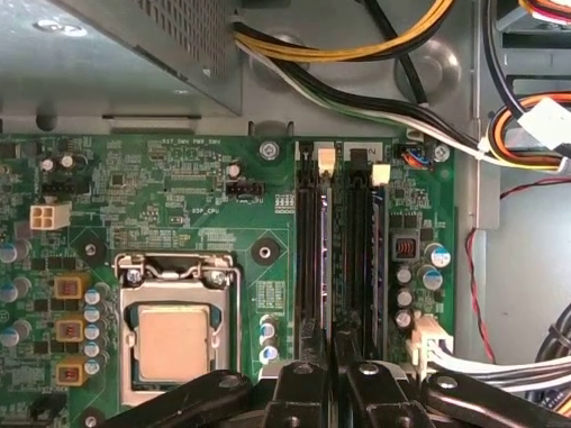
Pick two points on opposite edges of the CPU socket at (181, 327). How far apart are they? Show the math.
True size ~ 4.9 cm
Edges: (121, 330), (240, 325)
Apparent size = sqrt((240 - 121)**2 + (330 - 325)**2) = 119 px
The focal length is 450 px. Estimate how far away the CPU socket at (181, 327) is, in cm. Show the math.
Distance = focal length * true size / apparent size = 450 * 4.9 / 119 = 18.5 cm
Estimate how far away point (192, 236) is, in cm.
19.0
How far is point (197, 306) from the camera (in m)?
0.185
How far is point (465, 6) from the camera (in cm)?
19.7
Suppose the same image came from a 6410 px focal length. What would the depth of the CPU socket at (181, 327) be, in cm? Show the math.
Distance = focal length * true size / apparent size = 6410 * 4.9 / 119 = 263.9 cm
